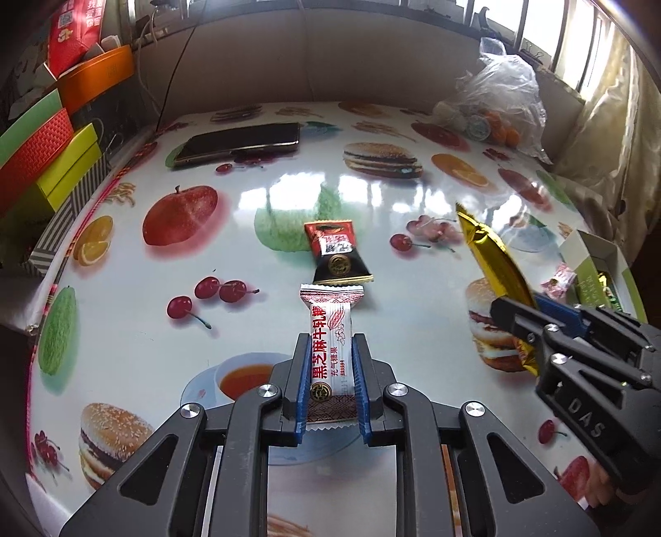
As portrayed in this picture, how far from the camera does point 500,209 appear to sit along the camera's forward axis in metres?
0.23

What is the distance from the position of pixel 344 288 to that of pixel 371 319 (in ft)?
0.12

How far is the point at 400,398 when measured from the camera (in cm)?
7.3

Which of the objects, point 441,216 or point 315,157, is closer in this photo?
point 441,216

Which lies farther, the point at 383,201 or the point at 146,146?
the point at 146,146

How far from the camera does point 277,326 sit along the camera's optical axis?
15.3 centimetres

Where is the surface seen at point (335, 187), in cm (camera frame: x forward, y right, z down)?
(23.0, 0.7, -8.5)

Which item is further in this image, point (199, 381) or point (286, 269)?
point (286, 269)

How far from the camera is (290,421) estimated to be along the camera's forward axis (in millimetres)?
68

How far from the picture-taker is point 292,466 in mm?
107

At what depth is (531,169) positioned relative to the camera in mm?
314

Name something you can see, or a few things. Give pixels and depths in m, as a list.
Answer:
- white-and-red candy [331, 351]: 0.108 m

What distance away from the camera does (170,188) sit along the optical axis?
22.8 cm

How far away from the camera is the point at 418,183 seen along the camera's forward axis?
0.24m

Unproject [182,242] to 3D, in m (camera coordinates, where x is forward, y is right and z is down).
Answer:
(0.186, -0.122, -0.029)

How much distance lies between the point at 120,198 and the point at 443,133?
0.48m

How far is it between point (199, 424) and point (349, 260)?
0.425 ft

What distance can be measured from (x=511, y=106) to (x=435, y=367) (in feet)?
1.42
